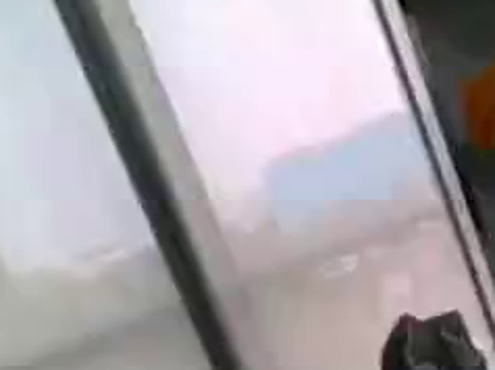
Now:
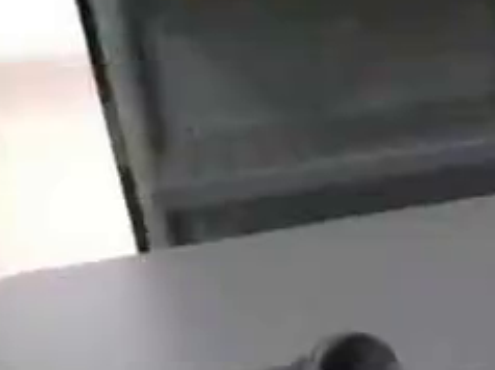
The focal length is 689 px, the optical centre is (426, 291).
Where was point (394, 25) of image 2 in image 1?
out of view
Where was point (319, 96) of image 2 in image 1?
out of view
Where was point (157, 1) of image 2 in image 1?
[468, 166]
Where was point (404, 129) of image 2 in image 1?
out of view
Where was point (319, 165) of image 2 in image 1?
out of view
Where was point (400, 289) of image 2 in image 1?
out of view
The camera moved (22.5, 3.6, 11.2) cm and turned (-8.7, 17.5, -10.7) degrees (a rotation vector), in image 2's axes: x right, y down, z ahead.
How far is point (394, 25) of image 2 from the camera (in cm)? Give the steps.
Same point in image 1: out of view, so can't triangulate
Depth ≈ 142.4 cm
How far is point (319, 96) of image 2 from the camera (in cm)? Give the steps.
Same point in image 1: out of view, so can't triangulate
Depth ≈ 143.4 cm
